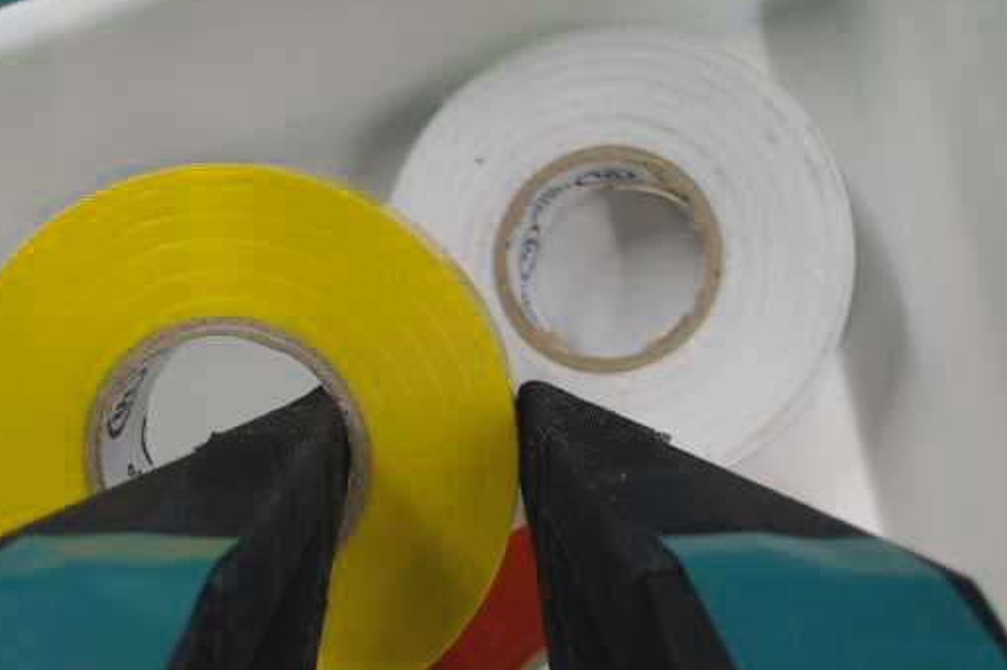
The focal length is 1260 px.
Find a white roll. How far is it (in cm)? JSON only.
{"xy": [667, 118], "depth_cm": 18.9}
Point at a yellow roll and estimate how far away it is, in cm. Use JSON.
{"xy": [168, 252], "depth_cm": 14.1}
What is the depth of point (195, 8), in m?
0.201
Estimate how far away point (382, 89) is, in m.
0.224
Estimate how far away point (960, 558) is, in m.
0.194
